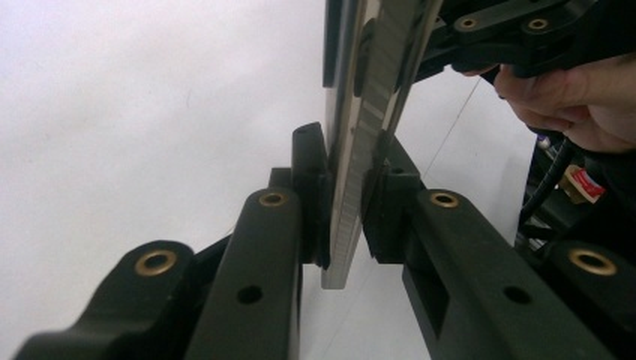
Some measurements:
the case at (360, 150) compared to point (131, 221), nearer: case at (360, 150)
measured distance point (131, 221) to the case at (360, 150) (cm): 16.3
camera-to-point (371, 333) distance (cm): 21.0
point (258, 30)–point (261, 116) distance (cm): 11.3
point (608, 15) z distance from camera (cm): 11.2
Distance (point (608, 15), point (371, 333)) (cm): 19.6
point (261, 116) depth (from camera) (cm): 26.9
